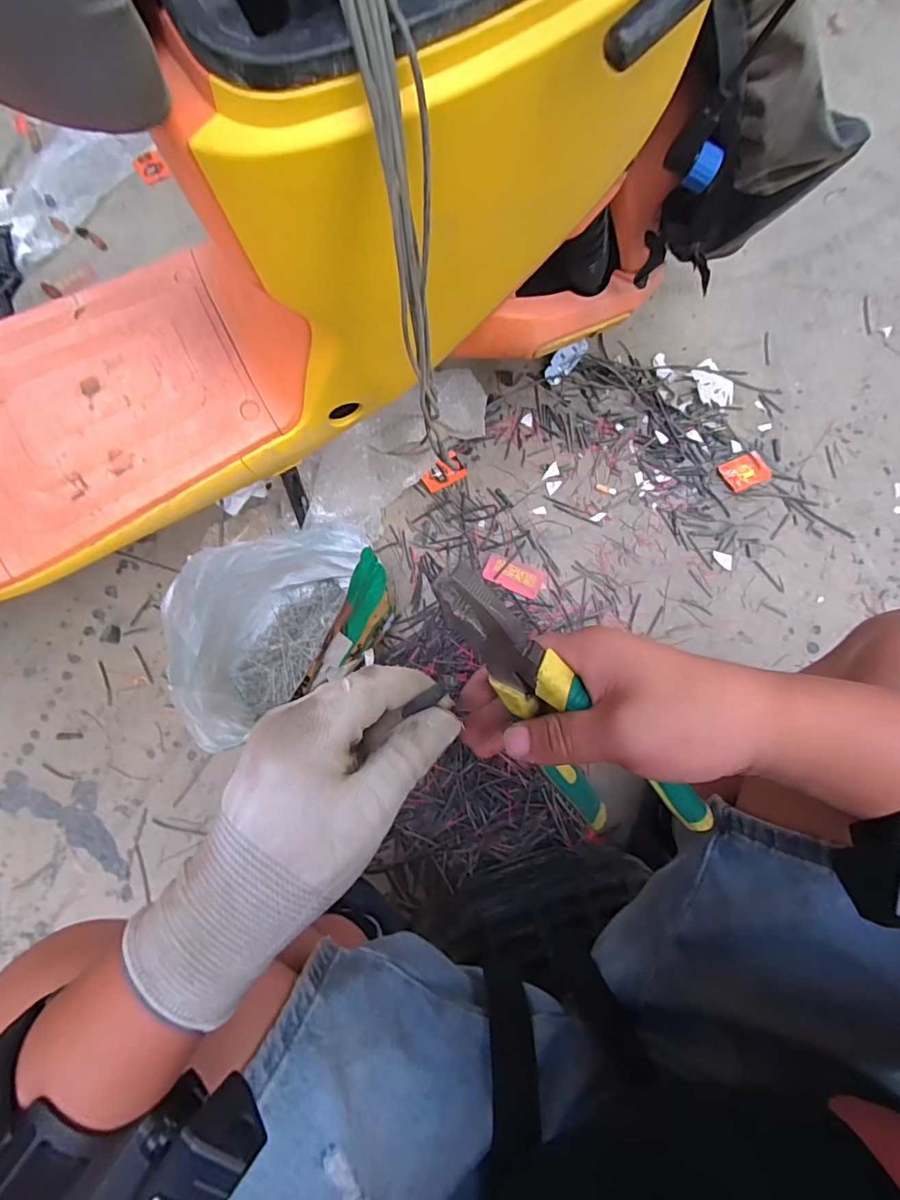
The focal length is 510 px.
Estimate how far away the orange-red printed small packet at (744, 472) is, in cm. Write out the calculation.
Edge pixels: (724, 482), (765, 462)
True span ≈ 7.5 cm
Span in pixels = √((765 − 724)² + (482 − 462)²) = 46 px
Depth = focal length × true span / span in pixels = 510 × 7.5 / 46 = 83.2 cm
